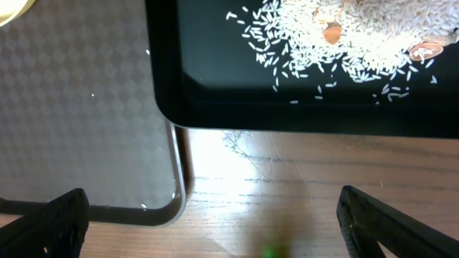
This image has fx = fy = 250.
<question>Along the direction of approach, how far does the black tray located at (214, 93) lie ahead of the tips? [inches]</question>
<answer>~5.5 in</answer>
